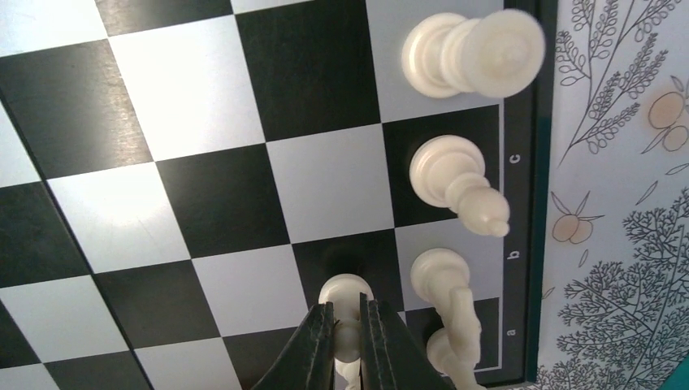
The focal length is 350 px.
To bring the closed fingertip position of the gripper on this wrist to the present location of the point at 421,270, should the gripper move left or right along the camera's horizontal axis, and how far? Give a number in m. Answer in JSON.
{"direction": "right", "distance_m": 0.021}

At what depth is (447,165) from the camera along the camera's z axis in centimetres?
8.7

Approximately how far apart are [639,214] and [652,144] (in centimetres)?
2.6

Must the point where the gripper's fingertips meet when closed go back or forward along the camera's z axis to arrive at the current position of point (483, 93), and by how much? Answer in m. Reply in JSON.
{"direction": "back", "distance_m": 0.040}

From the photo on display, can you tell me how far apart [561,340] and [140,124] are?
17.3cm

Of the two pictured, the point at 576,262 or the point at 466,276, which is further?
the point at 576,262

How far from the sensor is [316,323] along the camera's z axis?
0.255 feet

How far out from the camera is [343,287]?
0.325 ft

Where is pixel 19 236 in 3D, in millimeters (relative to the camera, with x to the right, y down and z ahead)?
(-98, 12, 103)

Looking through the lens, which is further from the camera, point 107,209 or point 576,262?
point 576,262

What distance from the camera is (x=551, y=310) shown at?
0.139m

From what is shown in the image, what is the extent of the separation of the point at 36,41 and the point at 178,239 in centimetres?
6.0

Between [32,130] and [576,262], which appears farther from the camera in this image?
[576,262]

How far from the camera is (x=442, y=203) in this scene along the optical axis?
0.094 meters

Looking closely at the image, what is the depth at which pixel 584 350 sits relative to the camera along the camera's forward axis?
0.147 metres

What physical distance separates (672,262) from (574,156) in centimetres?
6.3

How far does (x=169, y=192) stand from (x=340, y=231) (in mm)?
51

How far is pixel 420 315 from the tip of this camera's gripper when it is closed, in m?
0.033

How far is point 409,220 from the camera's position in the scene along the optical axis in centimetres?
10.4

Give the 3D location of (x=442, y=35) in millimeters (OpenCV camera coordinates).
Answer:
(21, -36, 77)

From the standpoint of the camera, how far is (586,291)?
135mm

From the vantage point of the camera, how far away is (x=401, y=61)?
88 millimetres

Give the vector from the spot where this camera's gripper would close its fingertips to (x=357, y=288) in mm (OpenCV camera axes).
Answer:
(1, -8, 4)

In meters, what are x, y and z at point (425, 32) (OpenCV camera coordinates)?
(0.018, -0.038, 0.081)
